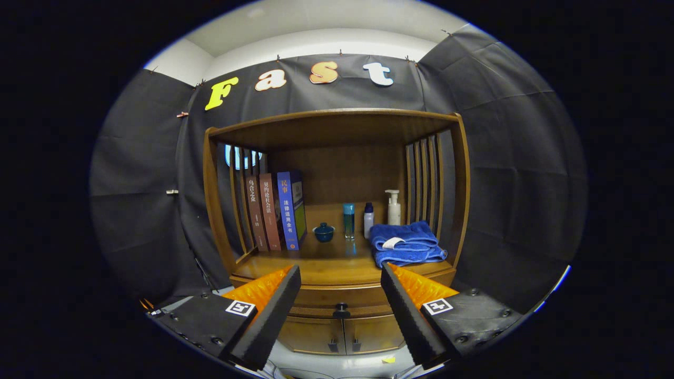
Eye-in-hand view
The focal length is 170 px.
From the viewpoint of this photo, the teal bottle near [348, 221] is 24 inches away.
Going straight from the small dark knob near [342, 307] to the surface at [240, 223] covers 14 inches.
The camera is separated from the wooden cabinet near [337, 185] by 28 inches.
In this image, the depth of the countertop near [327, 268] is roughly 15 inches.
